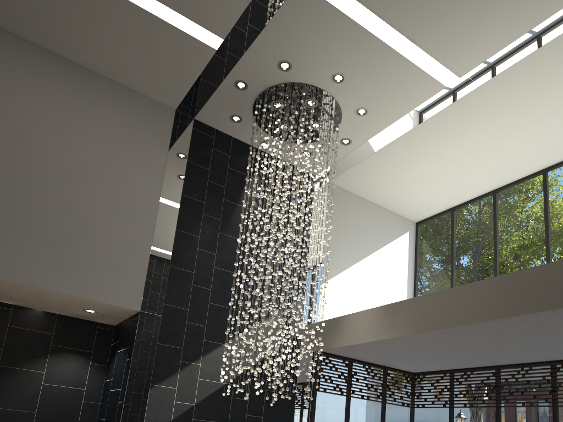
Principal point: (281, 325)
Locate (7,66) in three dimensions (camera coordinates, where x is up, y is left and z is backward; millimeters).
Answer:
(3198, 3388, -5872)

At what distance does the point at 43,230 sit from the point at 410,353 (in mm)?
5352

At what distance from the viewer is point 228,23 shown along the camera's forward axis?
217 inches

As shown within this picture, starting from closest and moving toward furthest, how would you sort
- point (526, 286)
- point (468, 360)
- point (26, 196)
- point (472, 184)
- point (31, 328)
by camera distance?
point (526, 286)
point (26, 196)
point (31, 328)
point (468, 360)
point (472, 184)

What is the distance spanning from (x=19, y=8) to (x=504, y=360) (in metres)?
7.87

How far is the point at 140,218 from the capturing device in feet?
21.4

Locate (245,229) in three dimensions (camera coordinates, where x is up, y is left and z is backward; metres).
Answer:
(1.49, 0.56, -7.44)

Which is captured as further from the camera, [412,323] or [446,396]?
[446,396]

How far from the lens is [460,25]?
17.2 ft

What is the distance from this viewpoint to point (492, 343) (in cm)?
615

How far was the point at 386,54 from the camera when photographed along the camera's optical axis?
572cm

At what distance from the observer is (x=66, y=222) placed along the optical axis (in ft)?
19.6

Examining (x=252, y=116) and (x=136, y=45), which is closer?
(x=136, y=45)

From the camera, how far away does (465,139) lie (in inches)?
279

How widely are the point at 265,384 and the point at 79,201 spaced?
3.60 meters

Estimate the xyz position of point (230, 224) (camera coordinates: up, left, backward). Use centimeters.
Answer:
(155, 78, -730)

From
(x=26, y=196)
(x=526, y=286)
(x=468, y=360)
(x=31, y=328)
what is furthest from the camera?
(x=468, y=360)

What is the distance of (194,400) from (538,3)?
6.06m

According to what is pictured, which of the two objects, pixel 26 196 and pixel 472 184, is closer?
pixel 26 196

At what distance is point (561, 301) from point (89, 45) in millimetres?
6314

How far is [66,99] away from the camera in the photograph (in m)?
6.21

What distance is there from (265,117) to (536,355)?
16.9 ft

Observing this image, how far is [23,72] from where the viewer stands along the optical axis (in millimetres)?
5961
